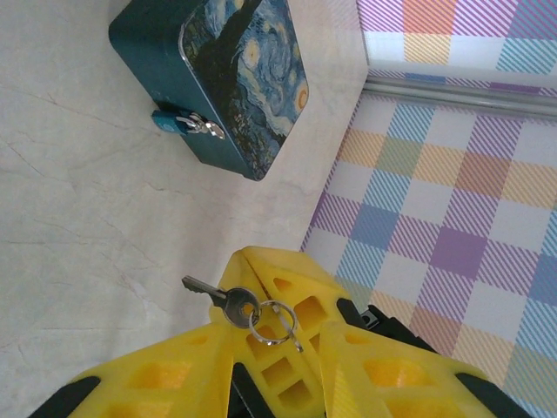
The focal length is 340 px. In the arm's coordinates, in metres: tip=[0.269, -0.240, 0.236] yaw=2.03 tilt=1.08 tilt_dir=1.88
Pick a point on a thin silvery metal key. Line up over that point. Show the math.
Thin silvery metal key: pixel (232, 300)
Going straight down, the gripper lands: left of the picture
Error right in the picture ≈ 0.012 m
Error up in the picture ≈ -0.009 m
Picture right, in the arm's axes = (cos(yaw), sin(yaw)) = (cos(2.03), sin(2.03)) = (-0.443, 0.896)
Picture up, in the arm's axes = (-sin(yaw), cos(yaw)) = (-0.896, -0.443)
Move = error right × picture right + error up × picture up = 0.012 × (-0.443, 0.896) + (-0.009) × (-0.896, -0.443) = (0.003, 0.015) m
Goal = tip + move = (0.269, -0.240) + (0.003, 0.015) = (0.272, -0.225) m
Length of the move = √(0.003² + 0.015²) = 0.015 m
Lined up before moving (within 0.02 m)? 0.015 < 0.02, so yes
